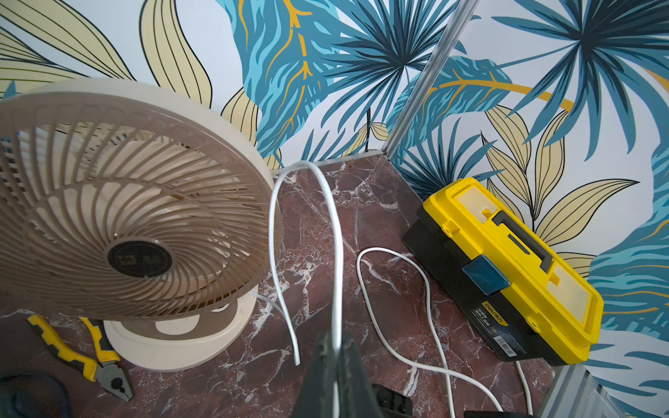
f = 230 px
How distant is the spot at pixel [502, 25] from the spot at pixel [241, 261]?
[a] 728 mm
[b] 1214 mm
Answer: a
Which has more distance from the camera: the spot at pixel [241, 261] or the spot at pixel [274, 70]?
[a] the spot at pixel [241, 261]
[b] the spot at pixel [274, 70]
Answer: b
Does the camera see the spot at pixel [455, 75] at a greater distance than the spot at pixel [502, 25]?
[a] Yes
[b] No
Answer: a
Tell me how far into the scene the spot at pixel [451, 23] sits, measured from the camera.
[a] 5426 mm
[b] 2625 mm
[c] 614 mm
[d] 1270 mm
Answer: c
